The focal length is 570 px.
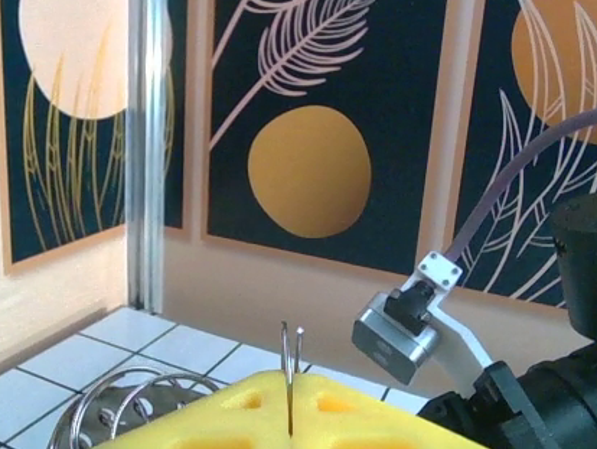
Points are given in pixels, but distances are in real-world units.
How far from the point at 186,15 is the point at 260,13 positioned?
114mm

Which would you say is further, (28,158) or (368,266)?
(368,266)

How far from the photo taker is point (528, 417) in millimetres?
245

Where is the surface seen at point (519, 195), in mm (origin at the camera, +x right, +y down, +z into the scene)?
(258, -34, 673)

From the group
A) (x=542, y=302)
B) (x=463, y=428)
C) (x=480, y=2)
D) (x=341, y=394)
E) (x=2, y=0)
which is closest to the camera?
(x=341, y=394)

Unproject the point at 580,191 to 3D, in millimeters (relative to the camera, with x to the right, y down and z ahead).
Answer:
(316, -38, 647)

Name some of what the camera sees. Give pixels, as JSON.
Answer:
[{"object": "keyring", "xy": [110, 413]}]

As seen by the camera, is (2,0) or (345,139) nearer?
(2,0)

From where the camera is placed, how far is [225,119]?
0.795m

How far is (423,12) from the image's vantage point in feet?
2.171

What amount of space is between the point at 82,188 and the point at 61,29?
20.7cm

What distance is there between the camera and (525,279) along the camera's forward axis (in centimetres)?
69.2

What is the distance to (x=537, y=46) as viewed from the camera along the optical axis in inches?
24.65

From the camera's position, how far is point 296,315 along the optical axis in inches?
32.22

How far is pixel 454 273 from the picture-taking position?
1.008 ft

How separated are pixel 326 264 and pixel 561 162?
1.045 feet

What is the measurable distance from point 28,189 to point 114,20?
10.19 inches

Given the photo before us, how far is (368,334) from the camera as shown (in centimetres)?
30.8
